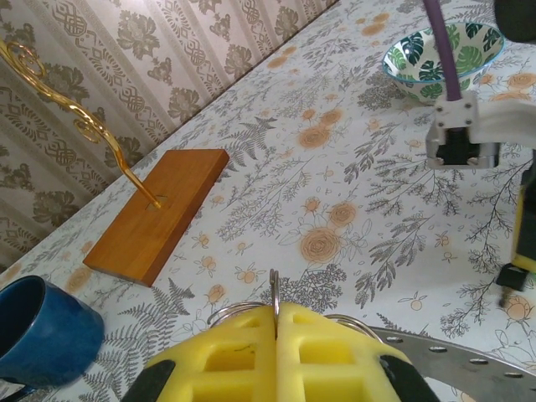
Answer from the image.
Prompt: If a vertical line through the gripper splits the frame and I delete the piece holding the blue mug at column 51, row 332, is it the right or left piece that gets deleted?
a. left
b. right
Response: a.

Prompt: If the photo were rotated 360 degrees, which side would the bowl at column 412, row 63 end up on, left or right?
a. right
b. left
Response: a.

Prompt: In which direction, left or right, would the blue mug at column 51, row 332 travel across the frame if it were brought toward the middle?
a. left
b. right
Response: b.

